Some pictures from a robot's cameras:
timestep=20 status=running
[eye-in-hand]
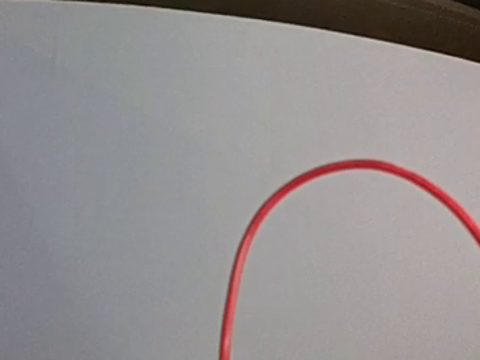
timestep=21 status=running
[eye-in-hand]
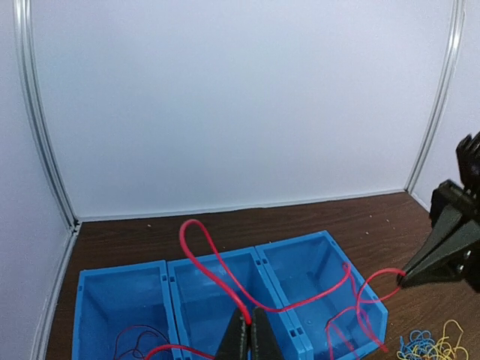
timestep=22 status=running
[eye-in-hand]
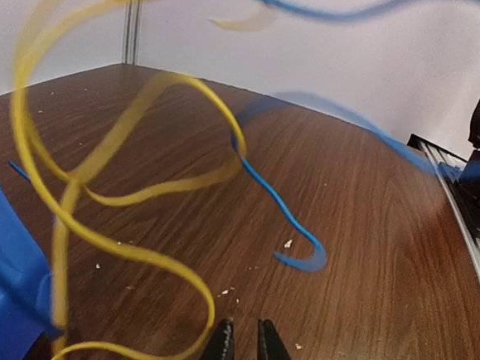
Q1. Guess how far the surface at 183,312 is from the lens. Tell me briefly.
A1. Depth: 13.0 cm.

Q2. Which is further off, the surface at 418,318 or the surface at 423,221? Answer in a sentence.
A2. It's the surface at 423,221.

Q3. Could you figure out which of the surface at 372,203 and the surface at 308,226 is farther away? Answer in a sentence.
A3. The surface at 372,203 is farther.

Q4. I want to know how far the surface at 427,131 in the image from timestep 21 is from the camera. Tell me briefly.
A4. 74.7 cm from the camera.

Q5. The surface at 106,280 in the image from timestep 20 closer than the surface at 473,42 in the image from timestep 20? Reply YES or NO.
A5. YES

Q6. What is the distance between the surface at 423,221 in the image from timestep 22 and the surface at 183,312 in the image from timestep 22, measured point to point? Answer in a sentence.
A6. It's about 24.5 cm.

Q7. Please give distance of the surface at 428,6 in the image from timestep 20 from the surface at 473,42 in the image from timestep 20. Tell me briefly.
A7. Around 58.4 cm.

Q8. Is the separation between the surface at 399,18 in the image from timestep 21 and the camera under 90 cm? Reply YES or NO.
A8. YES

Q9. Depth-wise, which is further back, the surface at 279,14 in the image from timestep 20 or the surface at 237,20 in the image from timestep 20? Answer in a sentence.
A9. The surface at 279,14 in the image from timestep 20 sits farther back.

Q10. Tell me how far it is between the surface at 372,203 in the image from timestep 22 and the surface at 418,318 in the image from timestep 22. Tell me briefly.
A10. roughly 13.1 cm

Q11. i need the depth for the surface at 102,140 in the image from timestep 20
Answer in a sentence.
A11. The surface at 102,140 in the image from timestep 20 sits about 67.2 cm away.

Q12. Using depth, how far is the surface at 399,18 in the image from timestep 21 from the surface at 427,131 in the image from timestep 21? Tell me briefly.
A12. Close to 42.5 cm.

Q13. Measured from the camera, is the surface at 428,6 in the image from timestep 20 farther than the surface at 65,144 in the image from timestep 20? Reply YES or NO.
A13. YES

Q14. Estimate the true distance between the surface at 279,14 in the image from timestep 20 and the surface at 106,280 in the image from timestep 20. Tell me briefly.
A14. Best guess: 266.6 cm.

